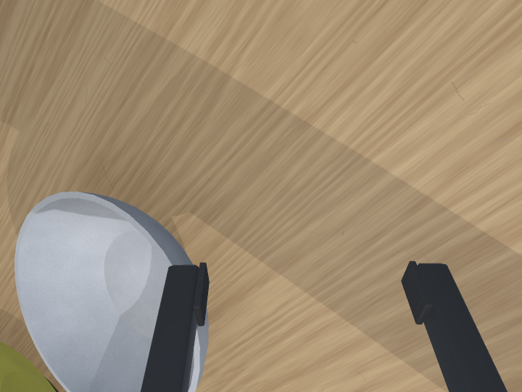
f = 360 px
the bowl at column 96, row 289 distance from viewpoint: 22.0 cm.
